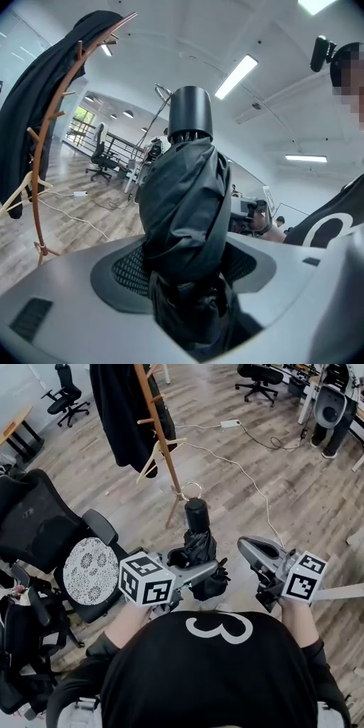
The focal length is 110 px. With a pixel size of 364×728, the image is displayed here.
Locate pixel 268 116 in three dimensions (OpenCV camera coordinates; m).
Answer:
(2.370, -1.799, 2.170)

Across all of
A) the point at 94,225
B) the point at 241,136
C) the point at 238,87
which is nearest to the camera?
the point at 94,225

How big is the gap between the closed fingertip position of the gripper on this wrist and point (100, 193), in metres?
2.183

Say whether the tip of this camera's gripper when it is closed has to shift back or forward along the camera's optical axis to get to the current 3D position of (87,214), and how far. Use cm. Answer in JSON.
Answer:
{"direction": "forward", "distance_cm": 99.5}

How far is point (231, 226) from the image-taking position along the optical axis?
0.201 metres

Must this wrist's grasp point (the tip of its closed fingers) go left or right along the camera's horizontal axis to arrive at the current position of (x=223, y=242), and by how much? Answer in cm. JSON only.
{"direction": "right", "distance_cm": 2.4}

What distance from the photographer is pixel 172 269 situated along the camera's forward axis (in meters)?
0.074

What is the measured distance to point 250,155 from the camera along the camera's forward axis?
3503 millimetres

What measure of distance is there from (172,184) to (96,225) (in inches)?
60.34

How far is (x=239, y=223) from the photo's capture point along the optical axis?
0.189m

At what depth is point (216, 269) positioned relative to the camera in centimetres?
7.7

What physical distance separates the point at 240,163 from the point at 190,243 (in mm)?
4155

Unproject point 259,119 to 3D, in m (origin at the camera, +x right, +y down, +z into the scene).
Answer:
(2.321, -1.863, 2.523)

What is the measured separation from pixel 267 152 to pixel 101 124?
5.354 meters

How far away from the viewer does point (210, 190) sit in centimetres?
8.1

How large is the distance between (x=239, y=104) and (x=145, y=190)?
3.710 meters

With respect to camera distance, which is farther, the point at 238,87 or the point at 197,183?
the point at 238,87

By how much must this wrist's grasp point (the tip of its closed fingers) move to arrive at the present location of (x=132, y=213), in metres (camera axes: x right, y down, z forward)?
(-0.876, 0.503, 1.641)

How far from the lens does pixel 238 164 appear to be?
11.814 ft

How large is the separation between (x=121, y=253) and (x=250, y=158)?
4428mm

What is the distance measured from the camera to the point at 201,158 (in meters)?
0.086

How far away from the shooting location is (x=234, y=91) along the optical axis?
2.175 meters

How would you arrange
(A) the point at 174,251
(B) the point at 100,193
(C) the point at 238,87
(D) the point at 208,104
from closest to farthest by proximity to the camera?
(A) the point at 174,251
(D) the point at 208,104
(B) the point at 100,193
(C) the point at 238,87

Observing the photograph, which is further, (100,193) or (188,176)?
(100,193)

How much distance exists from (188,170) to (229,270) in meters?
0.094

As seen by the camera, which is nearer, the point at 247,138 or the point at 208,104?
the point at 208,104

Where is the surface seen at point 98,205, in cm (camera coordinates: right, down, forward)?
(-130.3, 36.1, 141.5)
